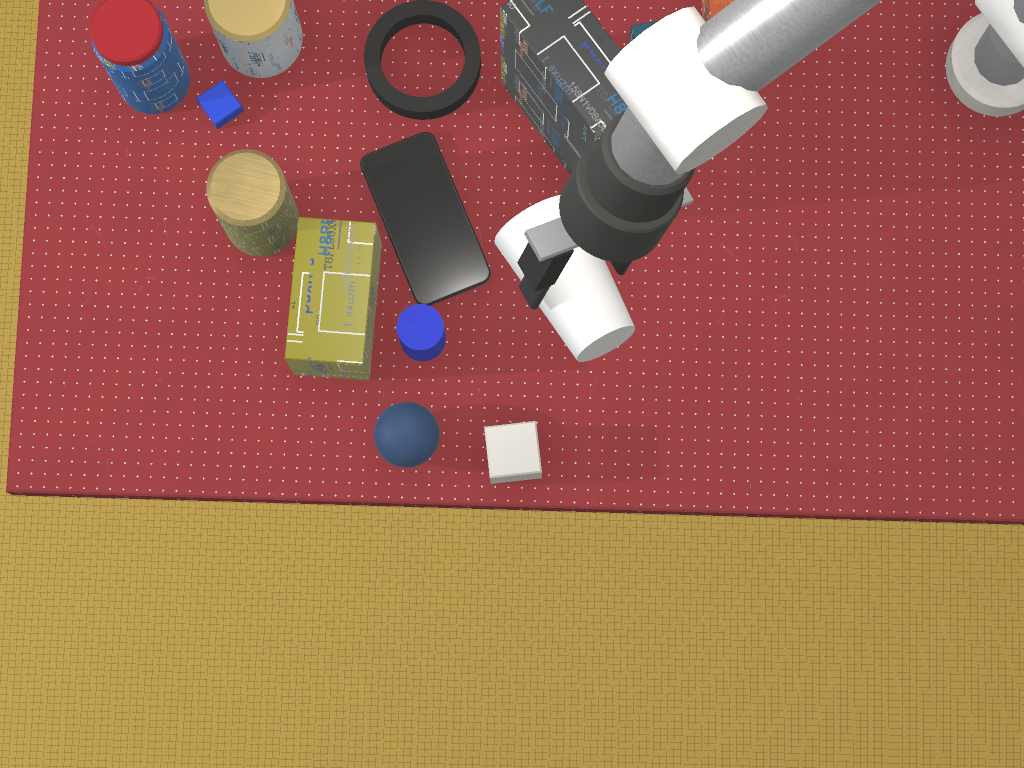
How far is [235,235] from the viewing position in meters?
1.834

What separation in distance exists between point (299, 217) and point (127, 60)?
0.192 metres

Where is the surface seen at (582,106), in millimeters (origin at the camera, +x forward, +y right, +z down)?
(1717, 56, -221)

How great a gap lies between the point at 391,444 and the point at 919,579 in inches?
38.25

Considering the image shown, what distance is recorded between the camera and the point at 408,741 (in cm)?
254.6

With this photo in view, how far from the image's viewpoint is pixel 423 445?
1828mm

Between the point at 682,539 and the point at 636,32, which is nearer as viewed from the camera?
the point at 636,32

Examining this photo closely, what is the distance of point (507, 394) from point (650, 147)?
1.934ft

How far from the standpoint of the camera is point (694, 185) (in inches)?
75.40

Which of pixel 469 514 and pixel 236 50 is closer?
pixel 236 50

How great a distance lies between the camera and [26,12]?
2.693m

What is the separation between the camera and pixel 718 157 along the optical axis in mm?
1919

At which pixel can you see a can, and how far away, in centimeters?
[253, 202], 178.8 centimeters

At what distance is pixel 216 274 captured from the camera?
74.90 inches

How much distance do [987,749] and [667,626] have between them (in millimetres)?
403

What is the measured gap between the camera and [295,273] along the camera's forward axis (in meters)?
1.818

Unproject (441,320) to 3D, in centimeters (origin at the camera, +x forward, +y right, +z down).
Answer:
(183.9, -6.0, -5.4)

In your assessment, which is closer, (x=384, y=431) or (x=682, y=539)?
(x=384, y=431)
